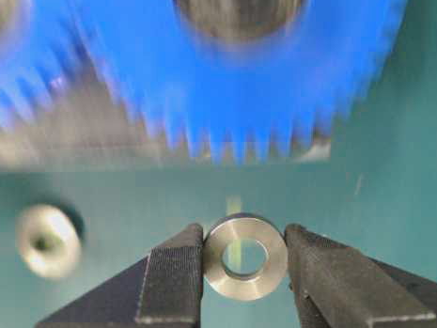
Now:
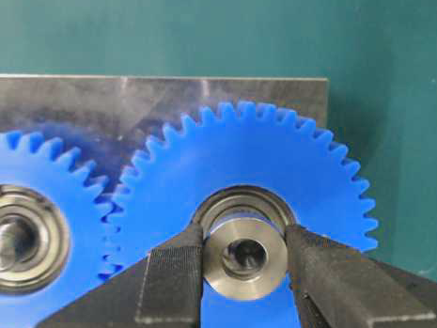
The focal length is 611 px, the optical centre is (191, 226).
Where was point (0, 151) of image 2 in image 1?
out of view
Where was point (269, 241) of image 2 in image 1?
moved
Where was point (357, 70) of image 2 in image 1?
out of view
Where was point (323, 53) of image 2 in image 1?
out of view
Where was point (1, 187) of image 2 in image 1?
out of view
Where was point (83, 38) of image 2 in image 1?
out of view
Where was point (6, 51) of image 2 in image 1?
out of view
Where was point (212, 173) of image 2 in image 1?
out of view
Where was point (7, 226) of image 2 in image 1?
out of view
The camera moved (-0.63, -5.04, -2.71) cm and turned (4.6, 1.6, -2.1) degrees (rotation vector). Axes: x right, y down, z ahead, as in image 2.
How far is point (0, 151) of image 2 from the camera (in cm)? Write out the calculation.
Match in image 1: out of view, so can't triangulate
Depth by eye: about 18.3 cm
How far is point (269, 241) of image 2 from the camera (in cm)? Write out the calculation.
Match in image 1: it moved, so can't triangulate
Depth by eye: about 16.4 cm
